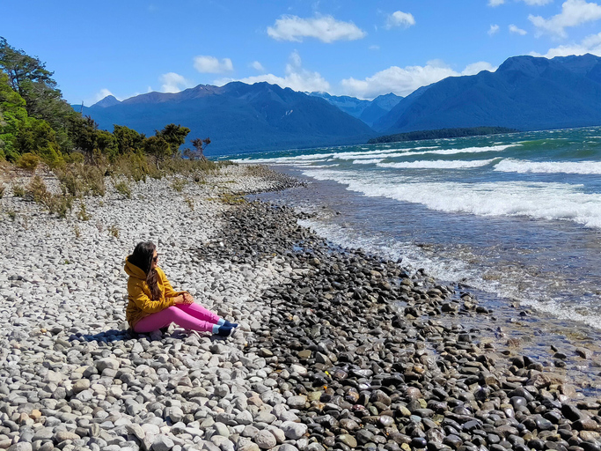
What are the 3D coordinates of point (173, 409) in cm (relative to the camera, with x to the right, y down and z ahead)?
(-99, 143, 344)

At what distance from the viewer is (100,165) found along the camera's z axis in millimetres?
22718

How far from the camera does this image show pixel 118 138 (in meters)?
35.4

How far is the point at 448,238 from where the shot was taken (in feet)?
35.2

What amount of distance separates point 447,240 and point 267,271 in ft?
15.6

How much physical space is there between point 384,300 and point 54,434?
4720 mm

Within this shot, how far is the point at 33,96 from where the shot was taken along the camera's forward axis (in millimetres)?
40181

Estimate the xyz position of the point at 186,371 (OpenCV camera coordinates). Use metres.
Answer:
(-1.07, 1.37, 4.14)

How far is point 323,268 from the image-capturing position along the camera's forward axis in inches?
330

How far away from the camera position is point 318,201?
19224mm

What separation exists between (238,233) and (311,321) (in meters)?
5.76

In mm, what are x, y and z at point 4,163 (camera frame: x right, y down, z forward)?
(-13740, -2882, 20230)

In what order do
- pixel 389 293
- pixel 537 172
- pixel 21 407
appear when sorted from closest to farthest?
pixel 21 407, pixel 389 293, pixel 537 172

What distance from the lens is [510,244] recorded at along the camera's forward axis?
963 centimetres

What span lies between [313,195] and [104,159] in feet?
37.6

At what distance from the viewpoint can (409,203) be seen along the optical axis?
668 inches

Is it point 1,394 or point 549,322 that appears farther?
point 549,322

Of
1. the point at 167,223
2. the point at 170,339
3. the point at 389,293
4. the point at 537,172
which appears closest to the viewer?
the point at 170,339

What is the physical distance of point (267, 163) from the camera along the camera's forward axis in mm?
63876

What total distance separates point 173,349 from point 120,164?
20553 millimetres

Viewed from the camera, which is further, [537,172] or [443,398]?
[537,172]

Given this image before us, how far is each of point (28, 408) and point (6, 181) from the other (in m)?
17.3

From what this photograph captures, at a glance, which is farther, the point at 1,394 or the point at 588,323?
the point at 588,323
